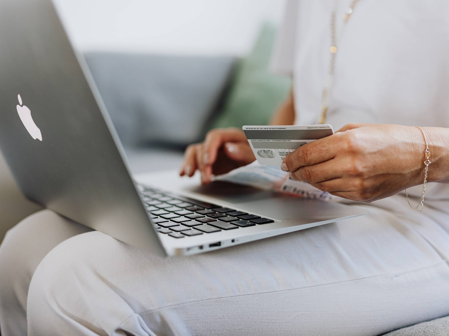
what is distance of the green cushion located at (x=255, y=87) to the camera
(Unit: millimeters)
=> It's roughly 1282 millimeters from the lens.
What's the distance to the laptop keyboard from the camera position in millimeters?
=> The camera is 511 millimeters from the laptop keyboard.
Does the camera see the gold chain bracelet from a shorter distance than the black keyboard key located at (x=194, y=201)?
=> yes
